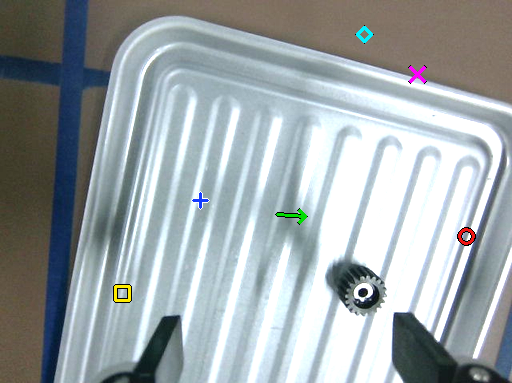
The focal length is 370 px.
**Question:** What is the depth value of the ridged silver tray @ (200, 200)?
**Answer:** About 17.7 cm.

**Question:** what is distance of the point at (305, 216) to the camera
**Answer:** About 18.0 cm.

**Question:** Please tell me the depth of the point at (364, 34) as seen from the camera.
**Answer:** About 17.1 cm.

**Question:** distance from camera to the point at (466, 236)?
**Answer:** About 18.5 cm.

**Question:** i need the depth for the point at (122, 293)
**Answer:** About 18.2 cm.

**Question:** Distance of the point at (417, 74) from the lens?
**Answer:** About 17.4 cm.

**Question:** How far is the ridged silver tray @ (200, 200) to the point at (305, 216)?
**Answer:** About 5.1 cm.

